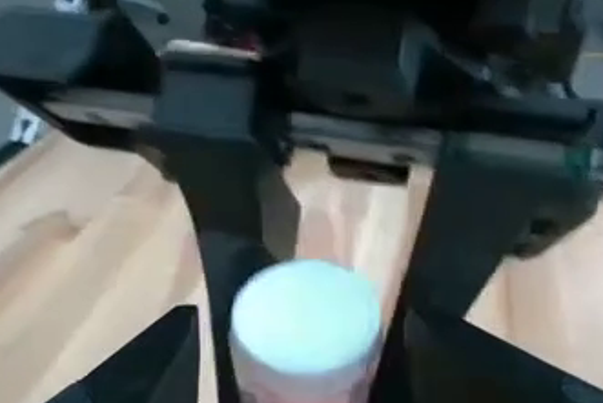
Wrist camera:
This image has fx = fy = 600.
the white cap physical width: 2.6 centimetres
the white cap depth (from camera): 10.7 centimetres
